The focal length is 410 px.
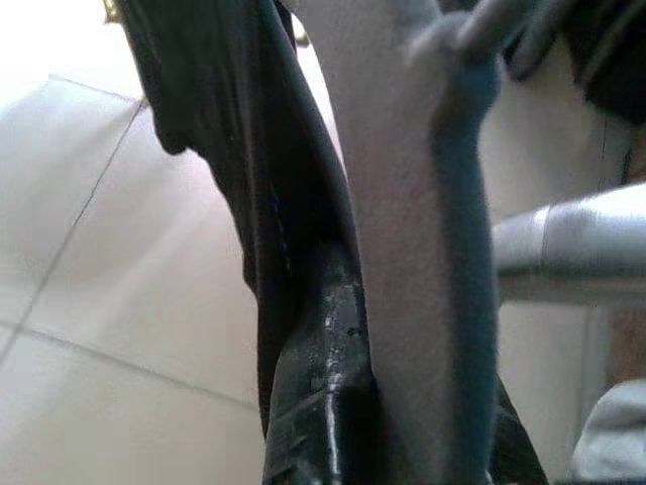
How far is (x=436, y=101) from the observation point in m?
0.064

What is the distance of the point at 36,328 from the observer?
79.7 centimetres

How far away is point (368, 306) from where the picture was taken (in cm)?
6.0

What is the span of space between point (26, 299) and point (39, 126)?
0.393m

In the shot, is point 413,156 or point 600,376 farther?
point 600,376

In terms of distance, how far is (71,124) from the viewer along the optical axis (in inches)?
36.41

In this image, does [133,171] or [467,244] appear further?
[133,171]

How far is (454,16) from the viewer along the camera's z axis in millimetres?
62

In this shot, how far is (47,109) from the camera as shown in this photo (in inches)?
36.63

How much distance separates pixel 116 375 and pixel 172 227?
31.1 centimetres

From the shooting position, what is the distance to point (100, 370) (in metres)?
0.784

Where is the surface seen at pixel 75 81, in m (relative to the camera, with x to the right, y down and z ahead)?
(-0.582, -0.380, 0.956)

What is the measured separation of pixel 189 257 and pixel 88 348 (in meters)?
0.257

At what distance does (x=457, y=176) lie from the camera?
0.063 m

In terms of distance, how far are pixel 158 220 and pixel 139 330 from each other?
0.766 feet

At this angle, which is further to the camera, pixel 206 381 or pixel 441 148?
pixel 206 381

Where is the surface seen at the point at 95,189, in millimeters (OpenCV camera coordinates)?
(-496, -116, 888)

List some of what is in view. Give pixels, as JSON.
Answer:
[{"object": "grey hanger", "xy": [403, 253]}]
